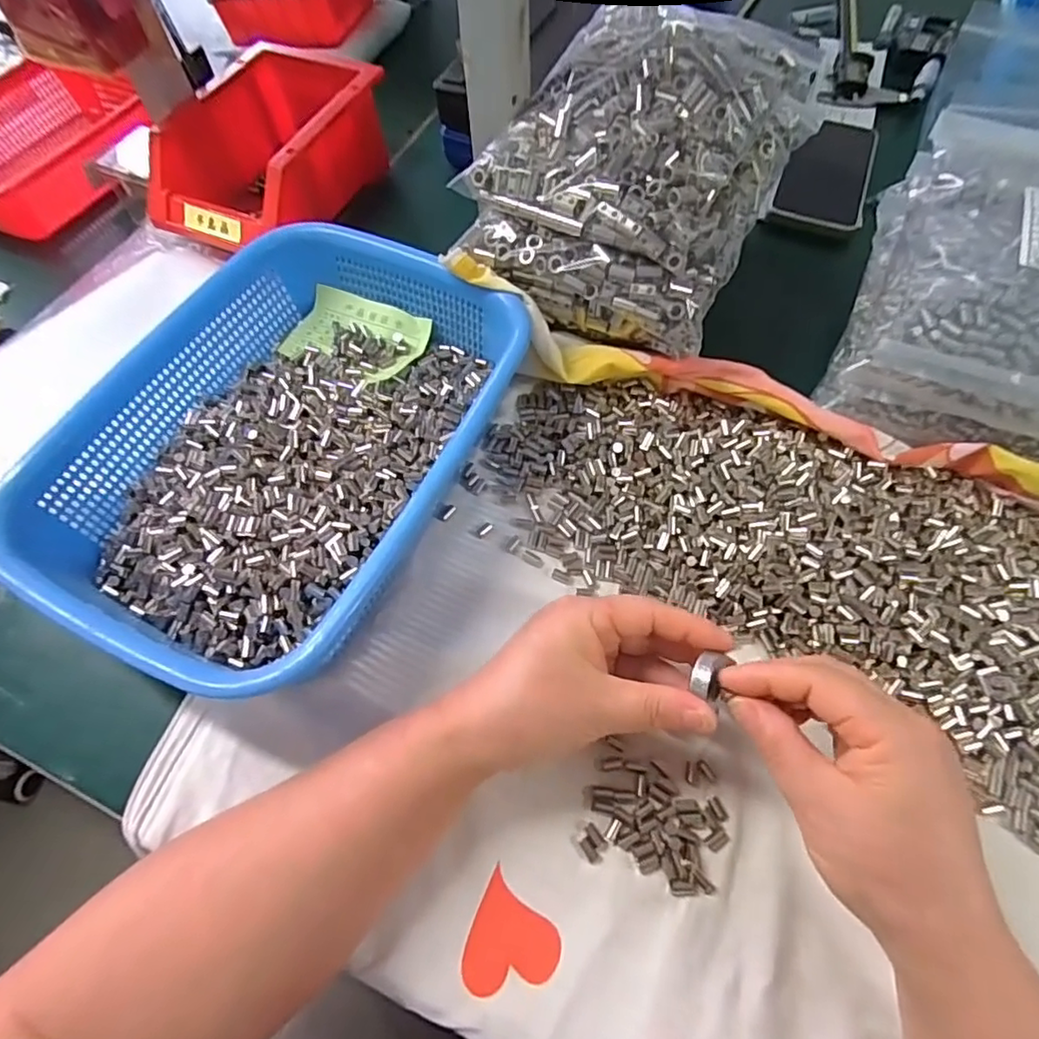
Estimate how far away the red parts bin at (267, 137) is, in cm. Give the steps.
Opposite edges: (148, 149), (388, 149)
Real span: about 19.5 cm
Span in pixels = 388 - 148 = 240 px
Focal length: about 600 px
Distance from the camera = focal length * real span / span in pixels = 600 * 19.5 / 240 = 48.8 cm
